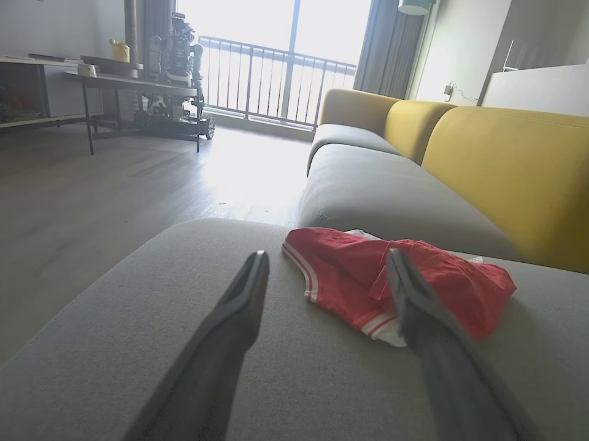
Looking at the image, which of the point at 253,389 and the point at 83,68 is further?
the point at 83,68

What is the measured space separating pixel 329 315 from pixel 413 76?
10.928 feet

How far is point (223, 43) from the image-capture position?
3.323 m

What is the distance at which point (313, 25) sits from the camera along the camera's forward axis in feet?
10.523

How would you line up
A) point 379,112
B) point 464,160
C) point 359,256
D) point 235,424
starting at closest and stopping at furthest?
point 235,424 → point 359,256 → point 464,160 → point 379,112

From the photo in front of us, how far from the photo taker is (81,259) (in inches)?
40.39

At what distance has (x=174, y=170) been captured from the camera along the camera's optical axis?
1.885 meters

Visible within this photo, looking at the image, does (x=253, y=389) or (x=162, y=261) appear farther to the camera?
(x=162, y=261)

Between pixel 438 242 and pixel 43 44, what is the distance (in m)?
2.857

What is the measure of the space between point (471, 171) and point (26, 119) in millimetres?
2399

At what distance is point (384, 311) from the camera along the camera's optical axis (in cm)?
32.7

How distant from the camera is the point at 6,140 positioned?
6.457 ft

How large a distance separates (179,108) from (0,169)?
1.404 meters

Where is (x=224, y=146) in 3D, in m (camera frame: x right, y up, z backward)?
(-0.591, 0.634, -2.608)

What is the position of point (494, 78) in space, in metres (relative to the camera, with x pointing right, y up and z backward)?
(1.124, 0.802, -1.552)

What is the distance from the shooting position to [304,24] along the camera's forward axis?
10.534 feet

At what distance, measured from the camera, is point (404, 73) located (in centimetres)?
315.7

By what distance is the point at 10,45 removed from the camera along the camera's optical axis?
193.0cm

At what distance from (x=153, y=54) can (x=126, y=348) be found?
2749mm

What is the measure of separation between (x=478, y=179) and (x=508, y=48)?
1127 millimetres

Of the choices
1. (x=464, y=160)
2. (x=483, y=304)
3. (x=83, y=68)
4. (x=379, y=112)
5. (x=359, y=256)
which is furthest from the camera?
(x=379, y=112)

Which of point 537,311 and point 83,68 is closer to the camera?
point 537,311

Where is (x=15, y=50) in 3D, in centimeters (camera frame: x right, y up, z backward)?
(-180.1, 109.6, -196.8)
